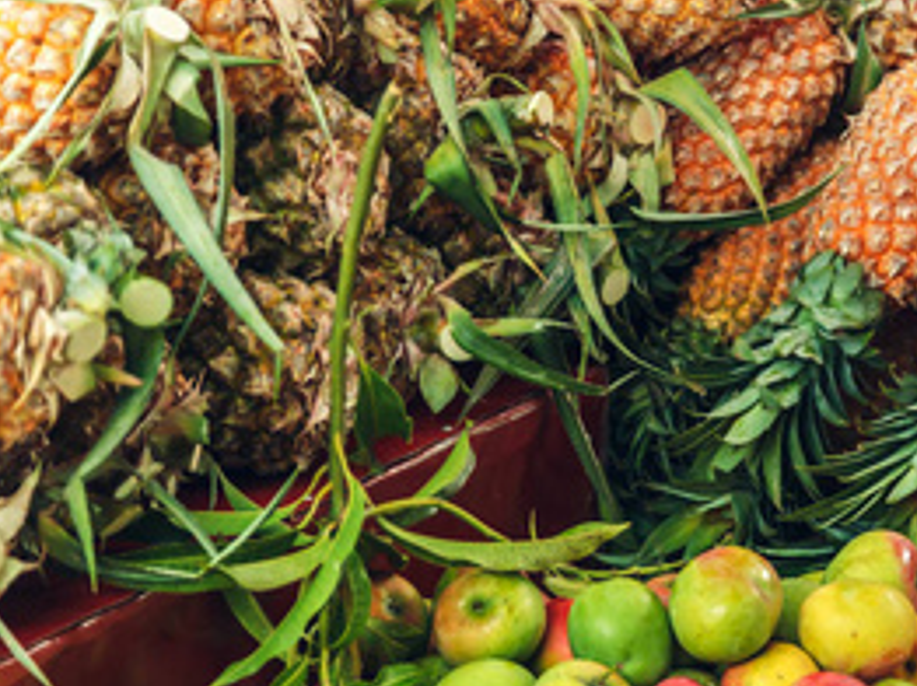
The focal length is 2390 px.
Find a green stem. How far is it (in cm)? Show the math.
Pixel: (348, 292)
Edges: (337, 512), (390, 85)
Apparent size = √((390 − 337)² + (512 − 85)²) = 430 px
Actual size ≈ 22.9 cm
Depth = focal length × actual size ÷ apparent size = 2390 × 22.9 ÷ 430 = 127.3 cm
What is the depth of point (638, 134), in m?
1.568
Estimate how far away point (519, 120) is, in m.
1.475
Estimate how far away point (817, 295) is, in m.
1.599
